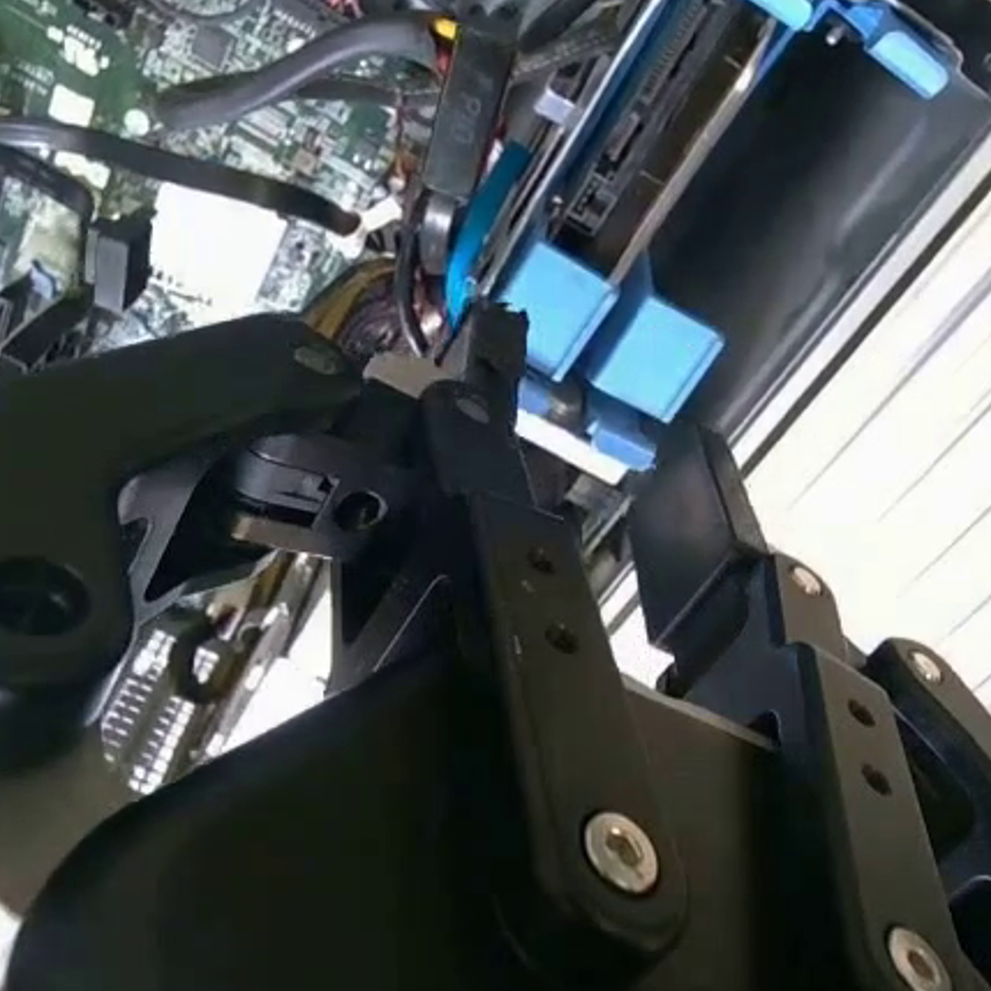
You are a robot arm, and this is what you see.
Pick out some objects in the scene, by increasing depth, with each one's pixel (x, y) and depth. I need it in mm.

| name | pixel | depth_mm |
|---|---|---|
| blue plastic drive bracket | [564, 301] | 205 |
| blue plastic drive bracket | [650, 354] | 215 |
| black cable | [403, 282] | 272 |

